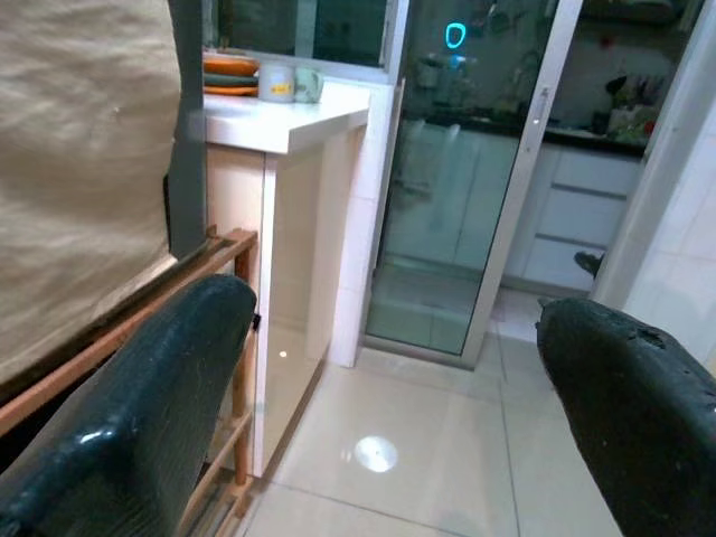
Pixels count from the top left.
The distance between the lens and point (54, 29) is 30.6 cm.
From point (54, 29) to point (145, 77) it is 8.5 cm.
Looking through the camera, point (145, 77) is about 38.8 cm away.
Checking point (107, 376) against point (335, 91), the one with less depth is point (107, 376).
The z-distance from the camera to point (618, 288) is 114.7 cm.
The distance separating point (376, 464) and point (107, 376) is roughly 110.2 cm.
From where the picture was taken, point (376, 464) is about 106.2 cm away.
The scene depth at point (427, 481) is 103.8 cm.
